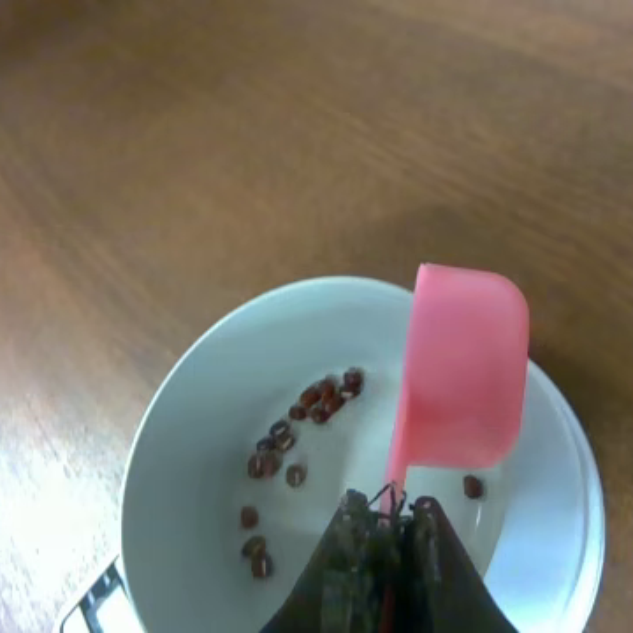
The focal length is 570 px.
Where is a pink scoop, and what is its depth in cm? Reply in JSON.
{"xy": [466, 334], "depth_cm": 11.2}
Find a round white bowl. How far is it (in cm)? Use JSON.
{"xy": [322, 326], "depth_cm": 20.1}
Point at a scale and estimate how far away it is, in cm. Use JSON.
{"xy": [95, 605], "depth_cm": 23.8}
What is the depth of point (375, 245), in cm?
29.8
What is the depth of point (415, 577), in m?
0.069
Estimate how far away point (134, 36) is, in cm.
48.8
